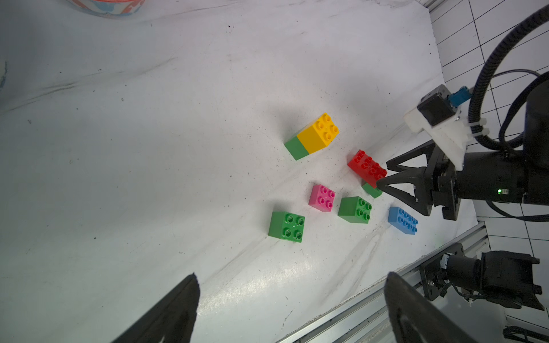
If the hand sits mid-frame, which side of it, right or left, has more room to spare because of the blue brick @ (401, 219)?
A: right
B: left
B
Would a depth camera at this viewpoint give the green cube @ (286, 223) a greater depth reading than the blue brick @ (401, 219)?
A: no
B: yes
A
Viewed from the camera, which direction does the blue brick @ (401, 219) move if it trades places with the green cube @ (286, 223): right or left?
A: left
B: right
A
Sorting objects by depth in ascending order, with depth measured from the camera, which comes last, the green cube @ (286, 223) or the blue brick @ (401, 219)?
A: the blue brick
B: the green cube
A
